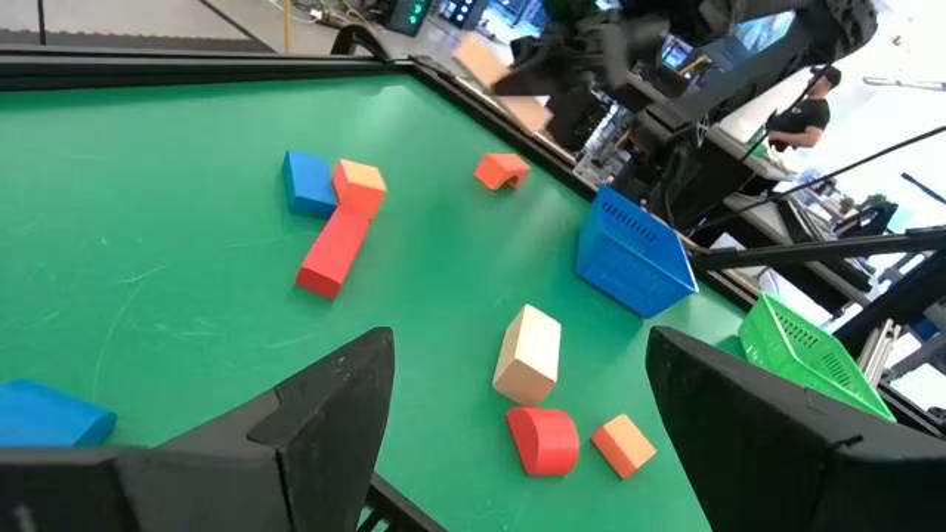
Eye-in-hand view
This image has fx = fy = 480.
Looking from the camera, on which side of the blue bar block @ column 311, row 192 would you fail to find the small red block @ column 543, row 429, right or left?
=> left
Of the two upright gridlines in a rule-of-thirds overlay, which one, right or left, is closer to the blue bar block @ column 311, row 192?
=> left
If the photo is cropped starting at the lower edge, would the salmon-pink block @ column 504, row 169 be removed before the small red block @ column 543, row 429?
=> no
